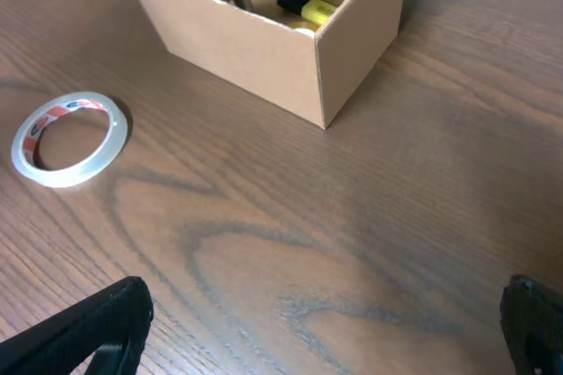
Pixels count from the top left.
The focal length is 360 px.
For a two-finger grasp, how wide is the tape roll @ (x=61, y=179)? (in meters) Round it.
Somewhere near 0.09 m.
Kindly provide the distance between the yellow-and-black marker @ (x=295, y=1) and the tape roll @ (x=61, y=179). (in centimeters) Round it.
Estimated: 28 cm.
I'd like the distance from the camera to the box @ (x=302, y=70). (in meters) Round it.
The camera is 0.26 m from the box @ (x=302, y=70).
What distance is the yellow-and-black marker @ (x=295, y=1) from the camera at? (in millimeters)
Approximately 375 mm.
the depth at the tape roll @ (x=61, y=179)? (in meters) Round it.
Somewhere near 0.30 m.
